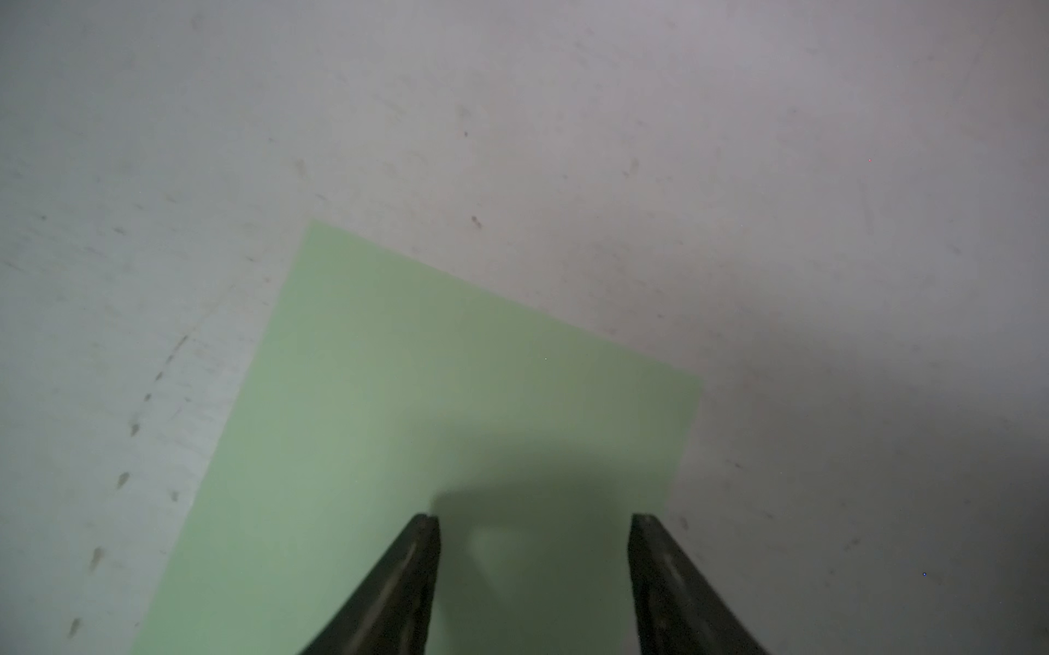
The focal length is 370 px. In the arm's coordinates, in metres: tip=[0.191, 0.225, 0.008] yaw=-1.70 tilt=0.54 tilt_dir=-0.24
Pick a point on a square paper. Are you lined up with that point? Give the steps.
Square paper: pixel (454, 397)
Where the gripper would land: (528, 524)
Offset right in the picture ≈ -0.020 m
Offset up in the picture ≈ 0.032 m
Picture right, in the arm's axes = (cos(yaw), sin(yaw)) = (cos(-1.70), sin(-1.70)) = (-0.129, -0.992)
Picture up, in the arm's axes = (-sin(yaw), cos(yaw)) = (0.992, -0.129)
Move = offset right × picture right + offset up × picture up = -0.020 × (-0.129, -0.992) + 0.032 × (0.992, -0.129) = (0.034, 0.016) m
Target = tip + move = (0.191, 0.225) + (0.034, 0.016) = (0.225, 0.241) m
Distance to move = √(0.034² + 0.016²) = 0.038 m
Lined up (within 0.02 m)? 0.038 ≥ 0.02, so no
